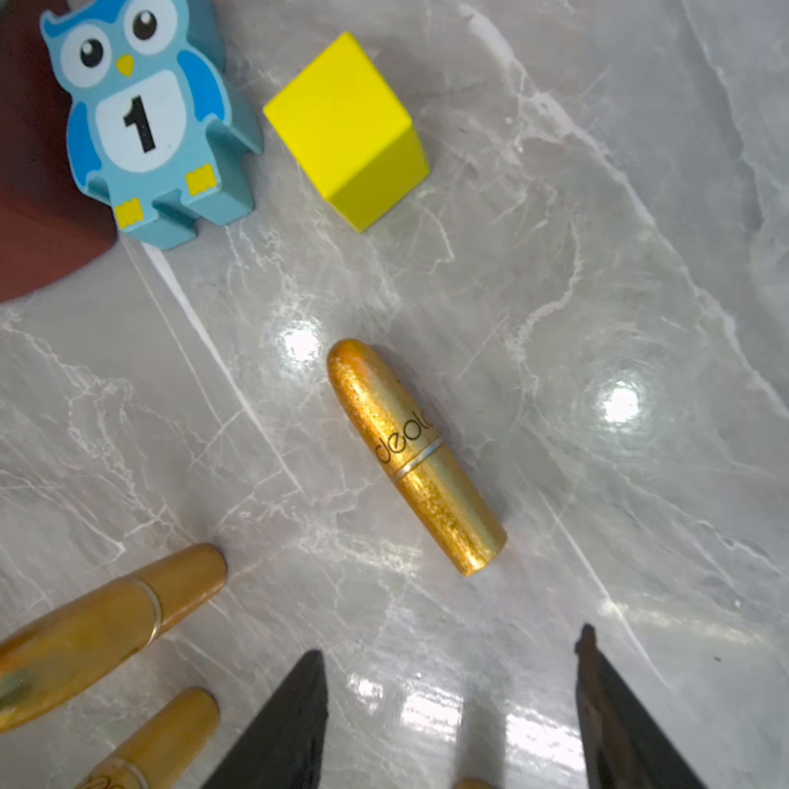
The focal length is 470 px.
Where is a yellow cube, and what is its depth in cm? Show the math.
Pixel: (338, 117)
Edge pixels: (303, 168), (397, 100)
Apparent size = √((397 - 303)² + (168 - 100)²) = 116 px
Real size ≈ 3.0 cm
Depth = focal length · real size / apparent size = 470 · 3.0 / 116 = 12.2 cm
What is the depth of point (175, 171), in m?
0.141
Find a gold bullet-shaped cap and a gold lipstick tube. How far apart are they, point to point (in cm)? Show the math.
Gold bullet-shaped cap: at (404, 441), depth ≈ 13.4 cm
Gold lipstick tube: at (82, 638), depth ≈ 11.0 cm
Gap in the image plane ≈ 8.4 cm
Depth gap = 13.4 - 11.0 = 2.4 cm
Straight-line distance = √(gap in the image plane² + depth gap²) = √(8.4² + 2.4²) = 8.7 cm
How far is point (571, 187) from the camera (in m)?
0.144
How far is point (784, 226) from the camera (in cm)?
13.6
